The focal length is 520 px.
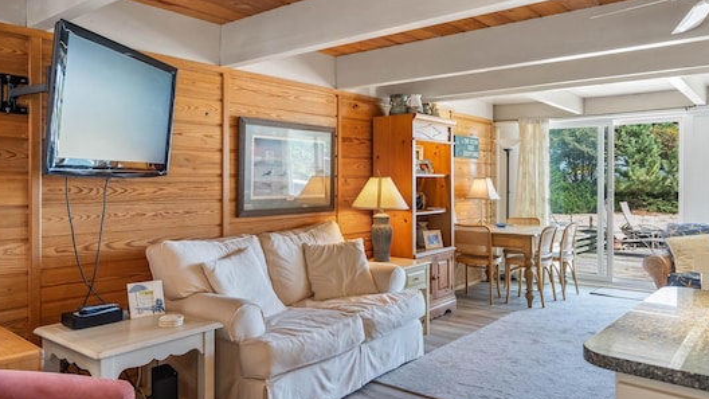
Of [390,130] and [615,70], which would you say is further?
[390,130]

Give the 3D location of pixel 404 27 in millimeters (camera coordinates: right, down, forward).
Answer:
(265, -905, 2769)

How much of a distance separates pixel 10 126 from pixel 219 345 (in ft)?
5.12

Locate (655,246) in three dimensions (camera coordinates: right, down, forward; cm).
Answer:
(379, 59, 660)

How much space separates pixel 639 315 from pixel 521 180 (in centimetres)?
572

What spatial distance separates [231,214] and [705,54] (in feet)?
11.6

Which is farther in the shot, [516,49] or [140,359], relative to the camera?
[516,49]

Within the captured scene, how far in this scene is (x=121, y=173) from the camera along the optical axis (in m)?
2.80

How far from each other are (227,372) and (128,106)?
1.50m

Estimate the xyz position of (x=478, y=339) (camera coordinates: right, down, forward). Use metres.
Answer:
(1.04, 1.17, 4.36)

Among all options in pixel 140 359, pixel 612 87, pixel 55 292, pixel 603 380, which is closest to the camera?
pixel 140 359

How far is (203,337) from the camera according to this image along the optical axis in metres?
2.61

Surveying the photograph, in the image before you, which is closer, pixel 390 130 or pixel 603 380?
pixel 603 380

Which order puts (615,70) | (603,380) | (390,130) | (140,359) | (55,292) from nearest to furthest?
(140,359), (55,292), (603,380), (615,70), (390,130)

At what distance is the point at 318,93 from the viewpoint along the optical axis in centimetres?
447

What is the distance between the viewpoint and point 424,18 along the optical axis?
2.64 m

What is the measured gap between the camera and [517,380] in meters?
3.45

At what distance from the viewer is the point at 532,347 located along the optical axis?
164 inches

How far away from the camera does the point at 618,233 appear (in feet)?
22.1

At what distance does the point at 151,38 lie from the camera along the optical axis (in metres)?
3.23

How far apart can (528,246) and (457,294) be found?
1.07m

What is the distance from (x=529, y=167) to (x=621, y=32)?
12.7ft

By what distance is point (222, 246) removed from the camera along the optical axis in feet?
11.1
